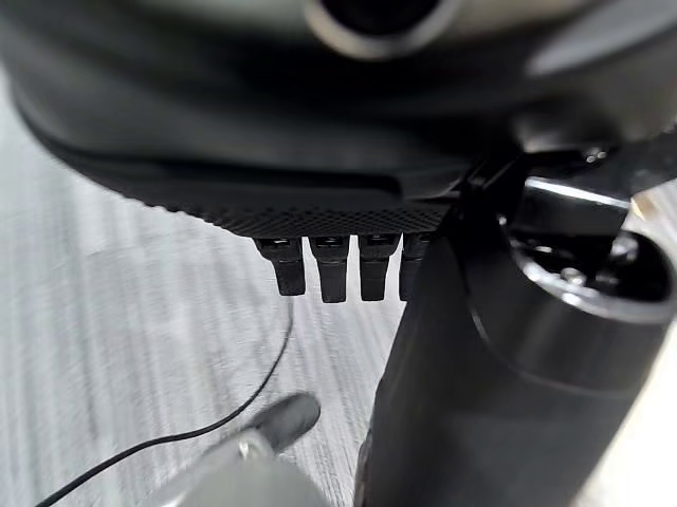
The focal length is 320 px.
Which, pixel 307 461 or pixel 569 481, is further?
pixel 307 461

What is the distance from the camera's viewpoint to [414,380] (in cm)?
8.0

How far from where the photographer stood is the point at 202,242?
0.600m

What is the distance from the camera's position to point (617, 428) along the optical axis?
0.223 ft

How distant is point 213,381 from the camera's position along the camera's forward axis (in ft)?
1.785

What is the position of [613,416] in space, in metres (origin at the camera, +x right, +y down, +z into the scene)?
(0.052, 0.030, 0.064)

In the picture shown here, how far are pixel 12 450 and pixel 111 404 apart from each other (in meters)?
0.142

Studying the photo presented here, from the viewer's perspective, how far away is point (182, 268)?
58.2cm

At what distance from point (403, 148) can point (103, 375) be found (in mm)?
646

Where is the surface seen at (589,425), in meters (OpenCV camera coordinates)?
(0.048, 0.032, 0.065)

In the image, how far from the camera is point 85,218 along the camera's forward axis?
572mm

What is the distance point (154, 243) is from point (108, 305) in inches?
5.02

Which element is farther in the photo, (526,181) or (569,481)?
(569,481)

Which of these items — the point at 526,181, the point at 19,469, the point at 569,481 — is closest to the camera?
the point at 526,181

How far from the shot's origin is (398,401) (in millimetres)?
88

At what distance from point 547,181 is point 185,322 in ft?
2.014

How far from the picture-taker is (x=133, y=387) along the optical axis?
52.0 centimetres

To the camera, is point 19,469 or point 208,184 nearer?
point 208,184

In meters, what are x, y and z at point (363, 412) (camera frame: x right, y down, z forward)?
(0.017, 0.264, 0.575)

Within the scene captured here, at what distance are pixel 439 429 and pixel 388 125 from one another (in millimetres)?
69

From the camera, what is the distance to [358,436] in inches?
22.03

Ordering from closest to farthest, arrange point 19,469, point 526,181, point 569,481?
1. point 526,181
2. point 569,481
3. point 19,469

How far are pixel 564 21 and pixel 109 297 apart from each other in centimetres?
67.7
